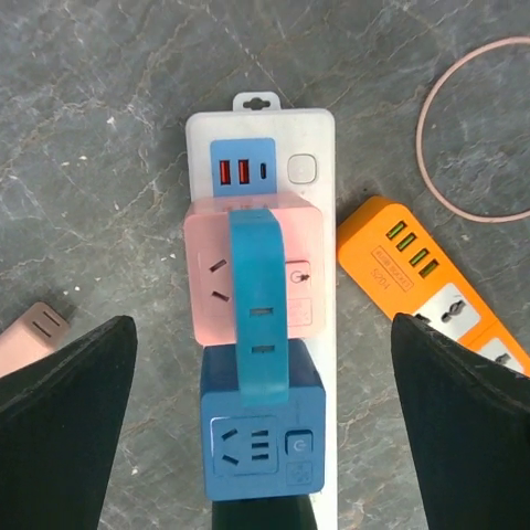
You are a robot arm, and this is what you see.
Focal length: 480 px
To nest the pink adapter at [207, 234] onto the white power strip at [300, 127], which horizontal direction must the pink adapter at [207, 234] move as the camera sees it: right or left? right
Moving leftward in the image from the pink adapter at [207, 234], is the gripper heading toward or away from the white power strip at [300, 127]? away from
